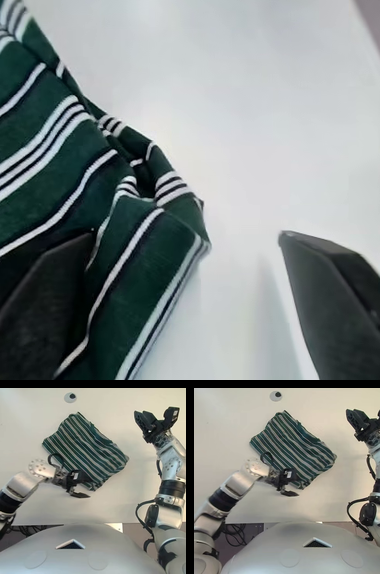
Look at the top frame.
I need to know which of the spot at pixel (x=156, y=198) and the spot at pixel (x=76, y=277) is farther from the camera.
The spot at pixel (x=156, y=198)

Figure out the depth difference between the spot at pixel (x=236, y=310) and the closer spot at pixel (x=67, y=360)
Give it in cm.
2.6 cm

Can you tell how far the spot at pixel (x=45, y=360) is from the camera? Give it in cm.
6.2 cm

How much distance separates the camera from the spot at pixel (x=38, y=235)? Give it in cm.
8.7 cm

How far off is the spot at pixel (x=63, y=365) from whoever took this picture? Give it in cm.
7.1 cm

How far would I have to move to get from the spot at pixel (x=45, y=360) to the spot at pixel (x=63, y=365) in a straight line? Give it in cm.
1.1 cm

